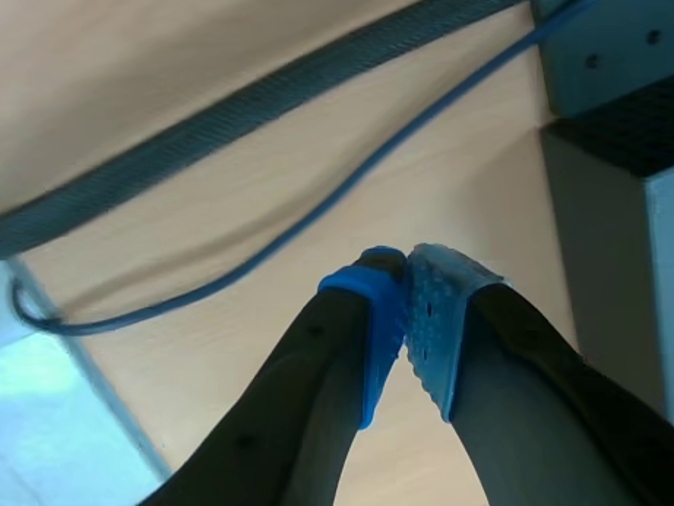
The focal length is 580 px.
From where this photo was taken, how far away is pixel [467, 388] (metres)? No need to be exact. 0.10 m
Who's farther from the camera here, pixel [519, 369] or pixel [217, 408]? Pixel [217, 408]
What's the camera depth reading for pixel [667, 68] (metres)? No need to be exact. 0.25 m
How far is pixel [168, 280] from me, looking through this camera (metres)? No need to be exact. 0.26 m
